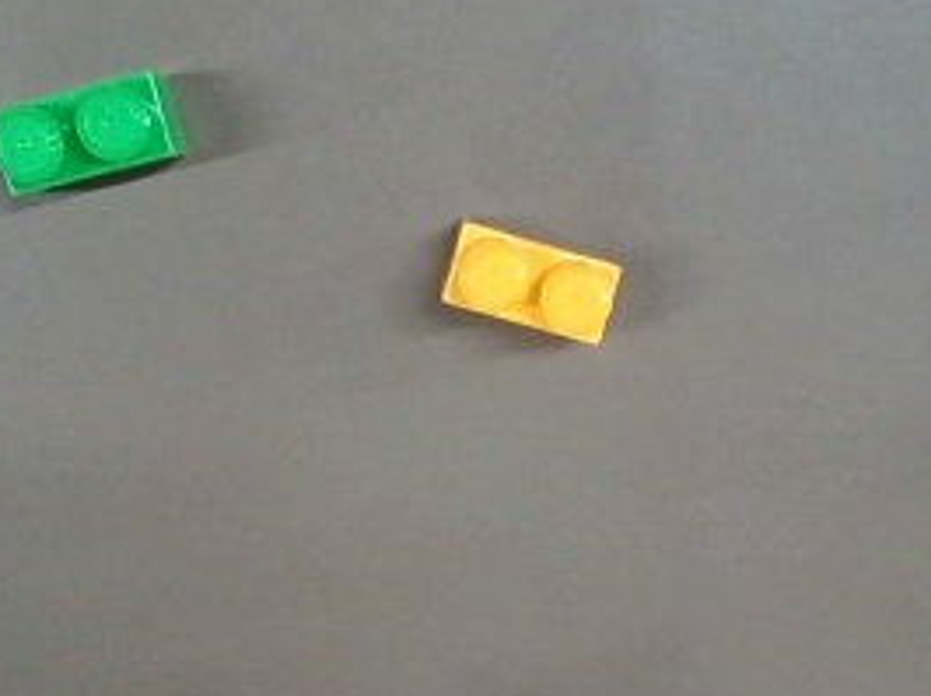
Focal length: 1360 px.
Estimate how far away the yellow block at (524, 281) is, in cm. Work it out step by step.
Physical span ~ 6.0 cm
Edge pixels: (454, 261), (612, 307)
Apparent span = sqrt((612 - 454)**2 + (307 - 261)**2) = 165 px
Depth = focal length * physical span / apparent span = 1360 * 6.0 / 165 = 49.5 cm
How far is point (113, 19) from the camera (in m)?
0.514
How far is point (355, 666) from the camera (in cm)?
58.4
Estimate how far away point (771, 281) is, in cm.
54.5
